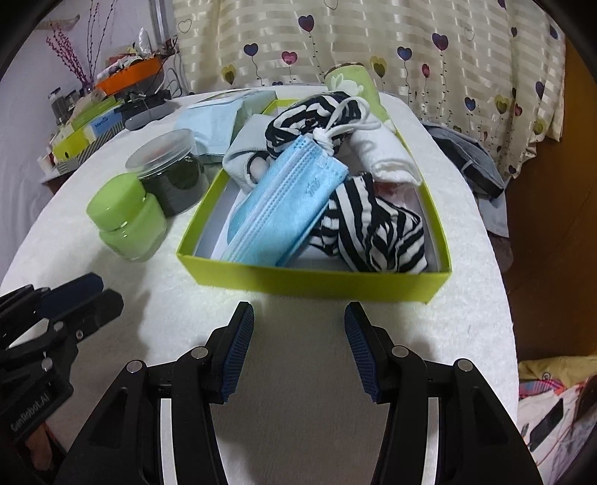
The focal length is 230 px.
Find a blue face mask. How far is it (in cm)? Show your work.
Position in the image: (278, 214)
Opposite edges: (253, 189), (309, 232)
Span in the image = sqrt((309 - 253)^2 + (232 - 189)^2) = 71 px
Physical span ≈ 4.0 cm
Distance = focal length * physical span / span in the image = 230 * 4.0 / 71 = 13.0 cm
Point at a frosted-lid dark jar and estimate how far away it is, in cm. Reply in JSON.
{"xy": [168, 164], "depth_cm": 15.2}
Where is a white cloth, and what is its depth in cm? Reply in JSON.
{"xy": [249, 140], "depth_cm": 15.3}
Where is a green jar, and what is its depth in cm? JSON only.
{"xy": [129, 219], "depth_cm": 13.1}
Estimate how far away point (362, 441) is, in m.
0.08
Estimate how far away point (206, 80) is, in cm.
54.5
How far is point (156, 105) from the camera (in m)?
0.41
